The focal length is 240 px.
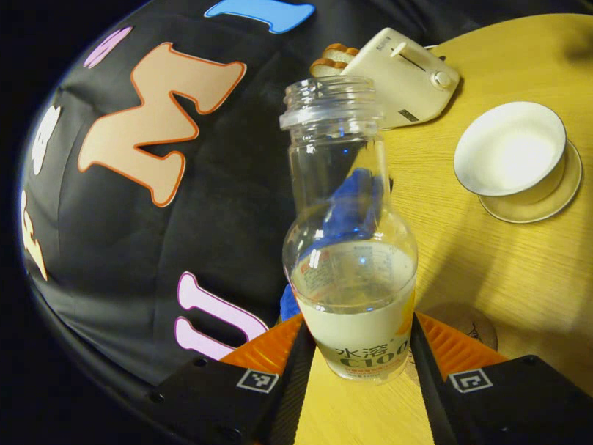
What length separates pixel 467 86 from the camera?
0.720 feet

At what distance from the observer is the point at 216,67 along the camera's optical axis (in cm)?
36.1

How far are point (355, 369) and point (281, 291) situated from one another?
1.434 ft

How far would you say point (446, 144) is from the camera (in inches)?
8.92

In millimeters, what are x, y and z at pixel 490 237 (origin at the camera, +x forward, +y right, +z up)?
(132, 143, -14)

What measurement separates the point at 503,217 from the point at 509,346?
10.6 cm

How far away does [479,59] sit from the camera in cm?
20.9

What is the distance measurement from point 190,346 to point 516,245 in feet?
2.195

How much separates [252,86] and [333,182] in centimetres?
44.0

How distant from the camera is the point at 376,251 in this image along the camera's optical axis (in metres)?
0.080

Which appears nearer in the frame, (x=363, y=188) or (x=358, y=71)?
(x=363, y=188)

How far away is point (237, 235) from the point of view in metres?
0.468

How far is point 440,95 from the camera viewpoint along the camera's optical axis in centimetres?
21.8

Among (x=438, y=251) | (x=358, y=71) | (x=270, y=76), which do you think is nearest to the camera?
(x=438, y=251)

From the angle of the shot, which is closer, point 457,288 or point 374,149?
point 374,149

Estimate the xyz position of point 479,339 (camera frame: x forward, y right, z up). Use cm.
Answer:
(9.9, 11.1, -9.0)

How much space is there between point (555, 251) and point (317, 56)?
0.572 metres

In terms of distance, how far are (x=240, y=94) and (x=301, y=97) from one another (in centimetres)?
41.0

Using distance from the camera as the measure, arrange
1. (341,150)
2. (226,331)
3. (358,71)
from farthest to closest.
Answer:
(226,331) → (358,71) → (341,150)

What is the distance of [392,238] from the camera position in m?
0.082

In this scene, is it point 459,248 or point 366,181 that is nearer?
point 366,181

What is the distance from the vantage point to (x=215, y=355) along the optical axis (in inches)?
18.77

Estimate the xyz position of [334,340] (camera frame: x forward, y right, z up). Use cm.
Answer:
(9.4, 1.4, -6.1)
